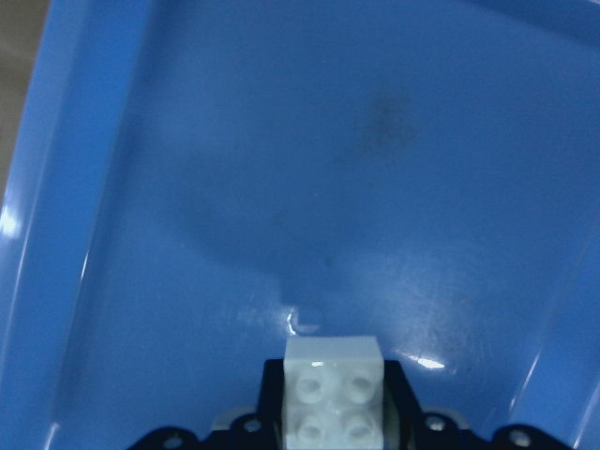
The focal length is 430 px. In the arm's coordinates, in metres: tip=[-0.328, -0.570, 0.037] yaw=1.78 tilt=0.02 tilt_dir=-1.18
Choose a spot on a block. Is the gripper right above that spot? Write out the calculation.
Block: at (332, 412)
Spot straight below the gripper: (331, 337)
Gap right in the image: about -0.002 m
Gap up in the image: about 0.006 m (as if seen from straight overhead; perspective puts the point's pixel below the landing spot)
Image right, in the arm's axes = (cos(yaw), sin(yaw)) = (cos(1.78), sin(1.78)) = (-0.208, 0.978)
Image up, in the arm's axes = (-sin(yaw), cos(yaw)) = (-0.978, -0.208)
Move = gap right * image right + gap up * image up = -0.002 * (-0.208, 0.978) + 0.006 * (-0.978, -0.208) = (-0.005, -0.003) m
New position = tip + move = (-0.328, -0.570) + (-0.005, -0.003) = (-0.333, -0.573) m
Distance to move = sqrt((-0.005)^2 + (-0.003)^2) = 0.006 m
Lined up (within 0.02 m)? 0.006 < 0.02, so yes
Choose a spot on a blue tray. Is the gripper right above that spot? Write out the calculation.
Blue tray: at (242, 175)
Spot straight below the gripper: (331, 337)
Gap right in the image: about -0.039 m
Gap up in the image: about 0.077 m
Image right, in the arm's axes = (cos(yaw), sin(yaw)) = (cos(1.78), sin(1.78)) = (-0.208, 0.978)
Image up, in the arm's axes = (-sin(yaw), cos(yaw)) = (-0.978, -0.208)
Move = gap right * image right + gap up * image up = -0.039 * (-0.208, 0.978) + 0.077 * (-0.978, -0.208) = (-0.067, -0.054) m
New position = tip + move = (-0.328, -0.570) + (-0.067, -0.054) = (-0.395, -0.624) m
Distance to move = sqrt((-0.067)^2 + (-0.054)^2) = 0.086 m
Lined up (within 0.02 m)? 0.086 >= 0.02, so no
